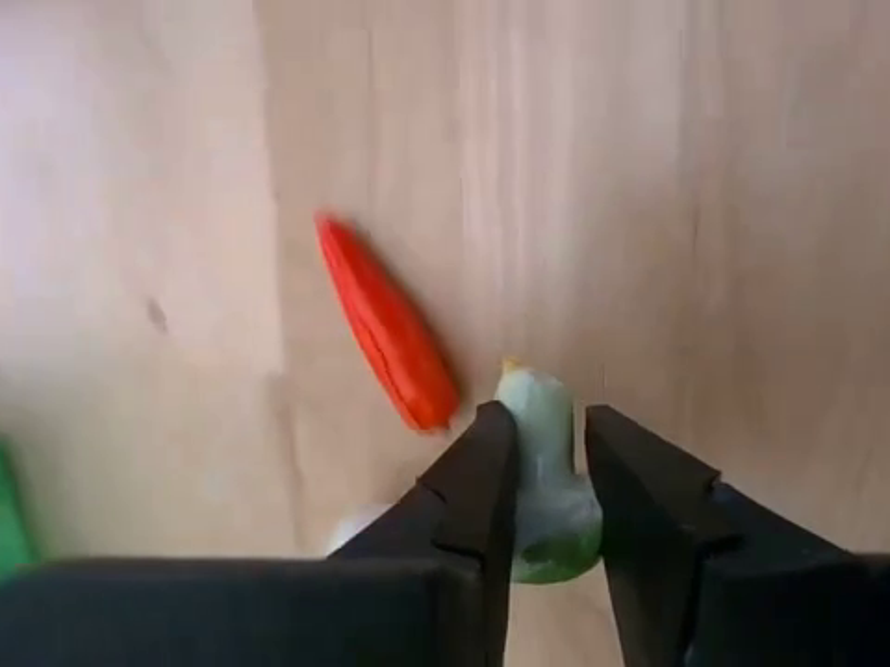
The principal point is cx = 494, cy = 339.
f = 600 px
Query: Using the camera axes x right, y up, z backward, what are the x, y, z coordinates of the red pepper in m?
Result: (-0.023, 0.003, -0.133)
